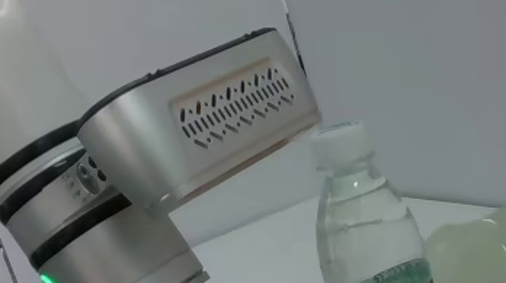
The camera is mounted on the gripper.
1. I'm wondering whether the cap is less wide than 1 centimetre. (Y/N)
N.
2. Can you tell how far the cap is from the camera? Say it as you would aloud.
Forty-seven centimetres.
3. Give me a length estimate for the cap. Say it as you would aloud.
Three centimetres.
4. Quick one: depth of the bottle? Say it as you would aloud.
Forty-eight centimetres.
